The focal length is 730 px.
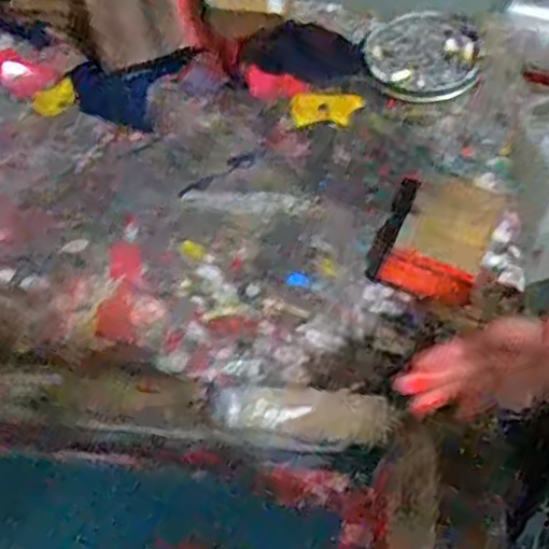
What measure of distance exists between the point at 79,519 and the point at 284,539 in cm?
12.1

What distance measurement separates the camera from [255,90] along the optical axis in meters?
0.62

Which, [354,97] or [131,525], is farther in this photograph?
[354,97]

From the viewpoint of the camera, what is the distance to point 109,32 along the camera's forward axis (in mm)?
598

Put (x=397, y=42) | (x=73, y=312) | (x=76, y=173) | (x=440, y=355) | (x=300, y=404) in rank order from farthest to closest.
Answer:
1. (x=397, y=42)
2. (x=76, y=173)
3. (x=73, y=312)
4. (x=300, y=404)
5. (x=440, y=355)

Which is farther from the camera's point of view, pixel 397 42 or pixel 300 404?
pixel 397 42

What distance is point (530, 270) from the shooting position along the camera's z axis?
838mm

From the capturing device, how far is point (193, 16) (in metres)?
0.61

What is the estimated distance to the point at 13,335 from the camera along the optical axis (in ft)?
1.58

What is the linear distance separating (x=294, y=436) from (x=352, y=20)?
1.346 feet

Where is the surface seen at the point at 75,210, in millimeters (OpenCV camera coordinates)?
(-152, -49, 548)

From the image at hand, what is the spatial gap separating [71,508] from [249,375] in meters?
0.14

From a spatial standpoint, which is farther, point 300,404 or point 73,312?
point 73,312

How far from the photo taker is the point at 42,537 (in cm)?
41.3

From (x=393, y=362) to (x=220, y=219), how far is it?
0.547ft

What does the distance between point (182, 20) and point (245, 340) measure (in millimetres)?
286

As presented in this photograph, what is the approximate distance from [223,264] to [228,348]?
0.225 ft

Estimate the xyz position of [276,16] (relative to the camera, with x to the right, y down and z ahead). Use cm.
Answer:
(0.1, -22.0, 62.4)

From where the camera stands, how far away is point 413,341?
497 mm

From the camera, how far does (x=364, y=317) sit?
0.51m

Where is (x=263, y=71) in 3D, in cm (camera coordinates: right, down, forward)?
(-1.0, -17.2, 62.0)

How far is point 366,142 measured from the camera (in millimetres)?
588

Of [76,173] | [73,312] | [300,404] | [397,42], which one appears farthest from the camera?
[397,42]
